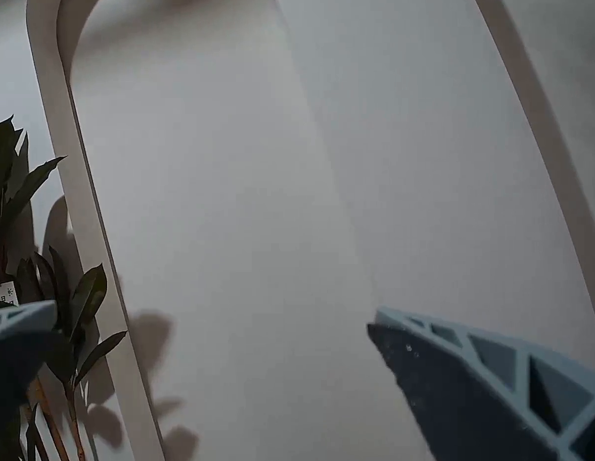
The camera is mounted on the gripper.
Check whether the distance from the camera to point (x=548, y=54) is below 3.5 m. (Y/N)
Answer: Y
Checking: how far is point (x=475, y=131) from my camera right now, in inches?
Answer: 49.7 in
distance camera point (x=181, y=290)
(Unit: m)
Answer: 1.532 m
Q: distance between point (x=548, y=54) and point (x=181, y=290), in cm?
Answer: 133.9 cm
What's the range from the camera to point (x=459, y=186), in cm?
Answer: 126.9 cm
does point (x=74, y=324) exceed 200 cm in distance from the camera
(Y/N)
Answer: N
